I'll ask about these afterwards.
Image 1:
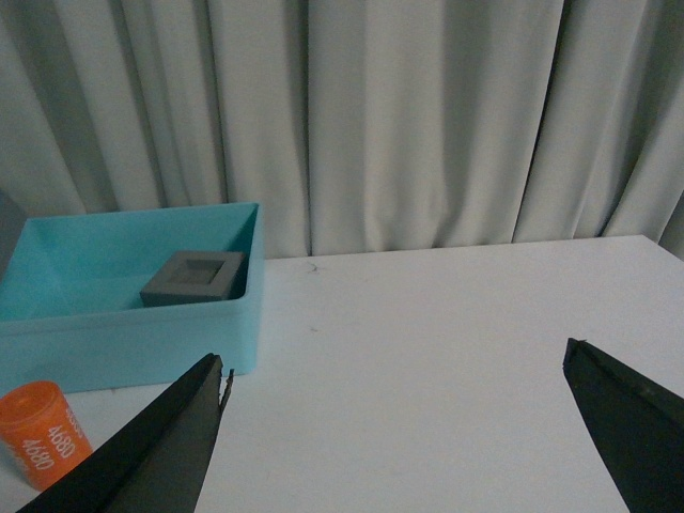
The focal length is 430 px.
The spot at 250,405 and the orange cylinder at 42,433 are 16.9 centimeters apart.
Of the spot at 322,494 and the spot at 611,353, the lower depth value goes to the spot at 322,494.
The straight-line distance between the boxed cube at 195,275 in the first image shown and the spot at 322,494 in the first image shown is 26.7 centimeters.
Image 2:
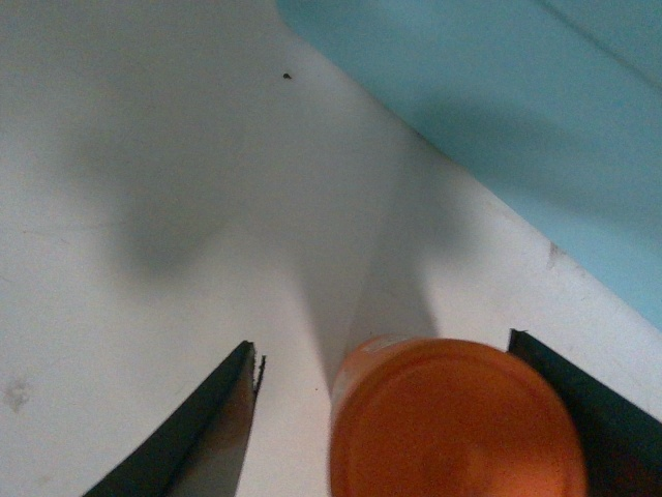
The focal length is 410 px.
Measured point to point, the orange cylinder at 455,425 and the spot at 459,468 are 0.7 centimeters apart.
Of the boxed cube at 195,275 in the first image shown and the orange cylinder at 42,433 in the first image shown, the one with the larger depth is the boxed cube.
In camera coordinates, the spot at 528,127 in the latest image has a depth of 11.5 centimeters.
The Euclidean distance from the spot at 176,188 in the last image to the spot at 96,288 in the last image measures 4.6 centimeters.
